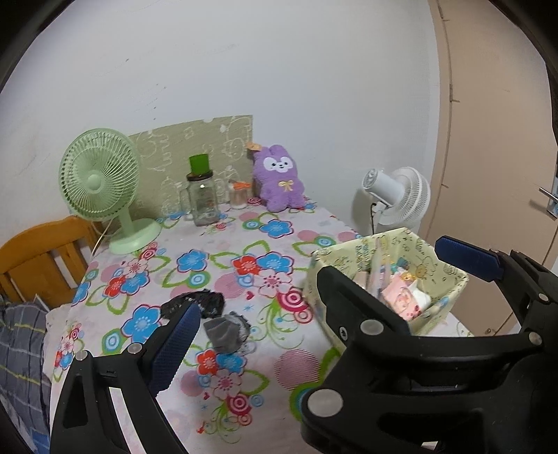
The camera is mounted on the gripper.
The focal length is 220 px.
Estimate depth: the point at <171, 246>.
(a) 477 mm (b) 1021 mm (c) 4679 mm (d) 2185 mm
(a)
Let me know how far beyond the point at <436, 324> the point at <405, 159> sits along the viewing direction.
(a) 677 mm (b) 394 mm
(a)
Work out how much farther the point at <420, 158> lies from the camera than the point at <291, 391> does.
(a) 170 mm (b) 453 mm (c) 741 mm (d) 277 mm
(c)
